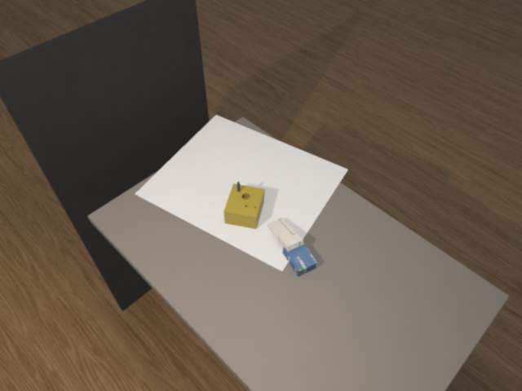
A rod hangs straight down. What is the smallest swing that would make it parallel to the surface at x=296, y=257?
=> ~89°
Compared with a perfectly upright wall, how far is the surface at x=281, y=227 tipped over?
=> ~73°
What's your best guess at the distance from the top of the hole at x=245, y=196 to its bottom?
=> ~2 centimeters
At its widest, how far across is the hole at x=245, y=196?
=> ~2 centimeters
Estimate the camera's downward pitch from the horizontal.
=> ~51°
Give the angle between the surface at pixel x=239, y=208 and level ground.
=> ~0°
